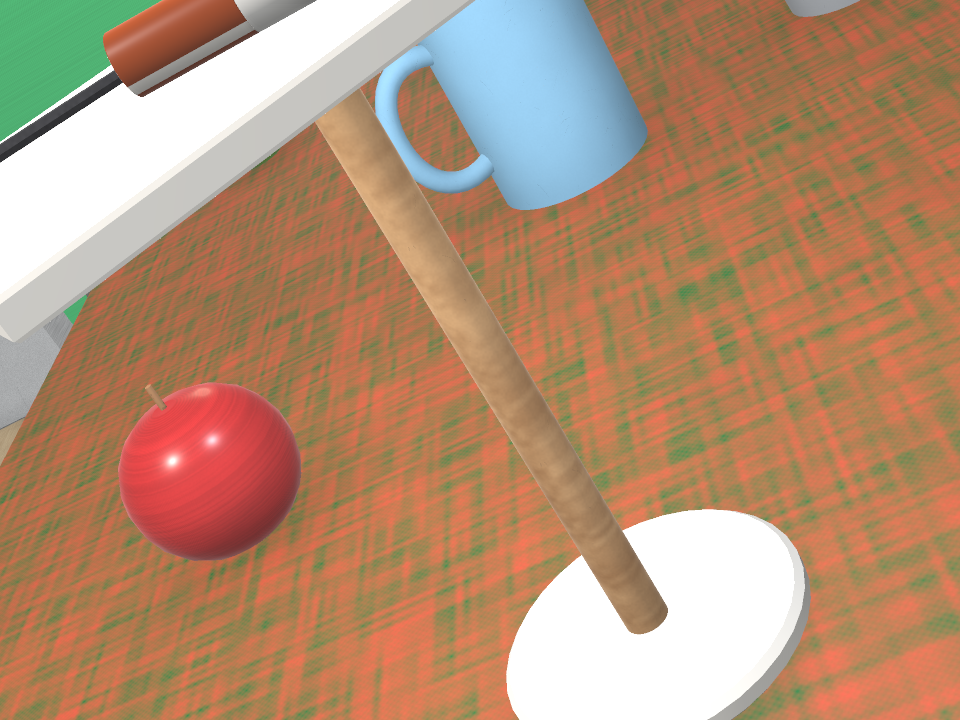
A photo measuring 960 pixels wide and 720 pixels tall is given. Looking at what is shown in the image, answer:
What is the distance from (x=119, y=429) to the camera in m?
0.694

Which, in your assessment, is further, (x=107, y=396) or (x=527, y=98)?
(x=107, y=396)

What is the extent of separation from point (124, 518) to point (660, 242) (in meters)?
0.252

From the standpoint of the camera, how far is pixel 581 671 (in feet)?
1.226

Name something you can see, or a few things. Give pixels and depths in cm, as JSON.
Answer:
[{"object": "mug", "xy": [522, 101], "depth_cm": 62.8}]

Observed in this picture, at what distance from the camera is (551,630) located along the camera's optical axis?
39.3cm

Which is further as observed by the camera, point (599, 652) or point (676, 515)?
point (676, 515)

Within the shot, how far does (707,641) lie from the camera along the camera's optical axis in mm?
359

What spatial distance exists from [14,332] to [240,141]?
4.7 centimetres

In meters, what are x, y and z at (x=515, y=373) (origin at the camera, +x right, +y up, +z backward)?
(0.008, -0.003, -0.338)

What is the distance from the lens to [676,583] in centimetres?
38.3

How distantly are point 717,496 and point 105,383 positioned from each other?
43.0 centimetres

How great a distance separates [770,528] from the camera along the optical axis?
38.3cm

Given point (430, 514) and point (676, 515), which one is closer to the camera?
point (676, 515)

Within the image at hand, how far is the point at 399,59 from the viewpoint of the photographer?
632 mm

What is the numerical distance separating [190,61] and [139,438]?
251mm

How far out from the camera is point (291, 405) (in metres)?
0.618

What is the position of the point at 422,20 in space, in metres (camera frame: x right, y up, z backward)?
(-0.010, 0.059, -0.249)
